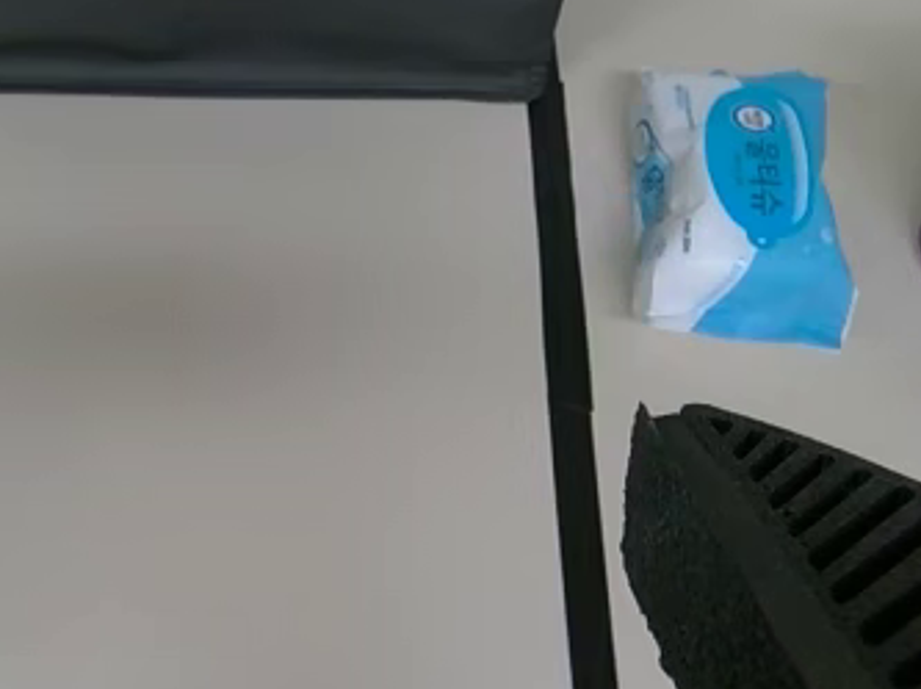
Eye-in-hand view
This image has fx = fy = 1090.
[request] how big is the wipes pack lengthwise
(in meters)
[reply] around 0.118 m
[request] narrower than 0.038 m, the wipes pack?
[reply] no
